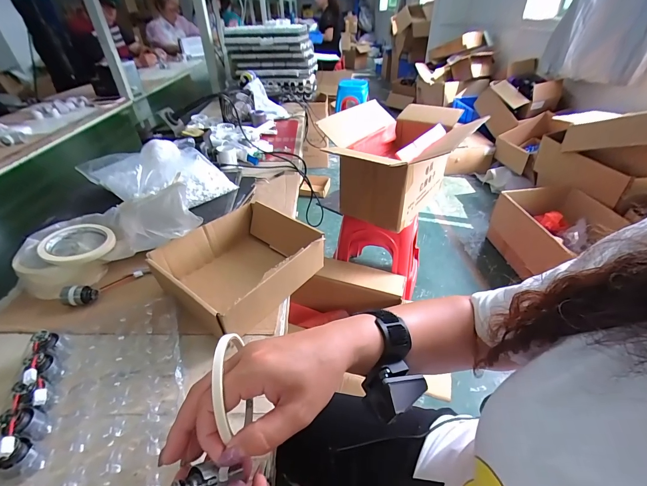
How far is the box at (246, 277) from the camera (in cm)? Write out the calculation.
Edges: (180, 303), (322, 233)
Actual size ≈ 25.5 cm
Apparent size = sqrt((322 - 180)^2 + (303 - 233)^2) = 158 px
Focal length ≈ 300 px
Depth = focal length * actual size / apparent size = 300 * 25.5 / 158 = 48.4 cm
